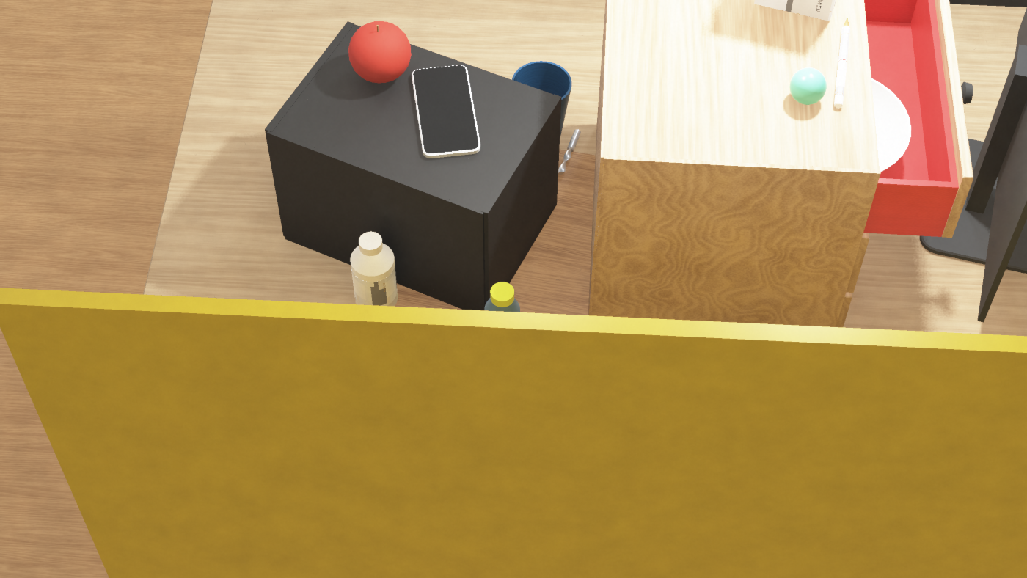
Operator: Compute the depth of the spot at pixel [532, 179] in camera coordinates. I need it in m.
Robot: 2.10 metres
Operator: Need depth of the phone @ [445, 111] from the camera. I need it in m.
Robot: 2.06 metres
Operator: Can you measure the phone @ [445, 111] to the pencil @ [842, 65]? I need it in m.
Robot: 0.50 metres
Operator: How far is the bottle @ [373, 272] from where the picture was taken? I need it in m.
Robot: 2.08 metres
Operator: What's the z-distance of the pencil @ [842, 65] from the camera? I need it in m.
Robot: 1.91 metres
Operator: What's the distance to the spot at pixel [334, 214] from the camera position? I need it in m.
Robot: 2.12 metres
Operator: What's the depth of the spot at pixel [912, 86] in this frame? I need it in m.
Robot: 2.06 metres
